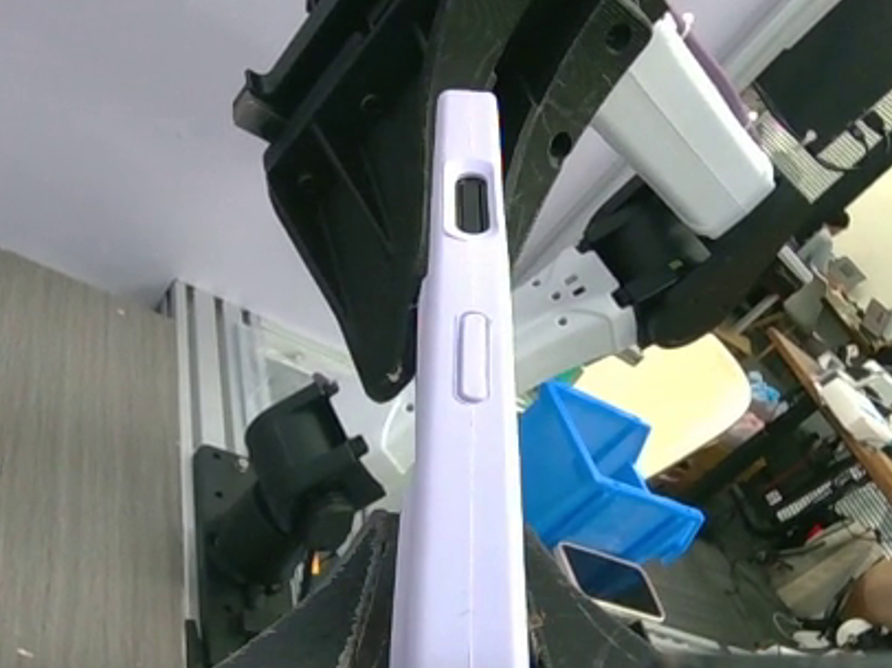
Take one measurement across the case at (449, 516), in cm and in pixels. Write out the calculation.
Real size ≈ 1.2 cm
Edge pixels: (403, 516), (519, 516)
Size in pixels = 519 - 403 = 116 px
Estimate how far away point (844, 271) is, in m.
4.765
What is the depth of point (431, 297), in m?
0.118
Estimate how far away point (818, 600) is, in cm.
365.9
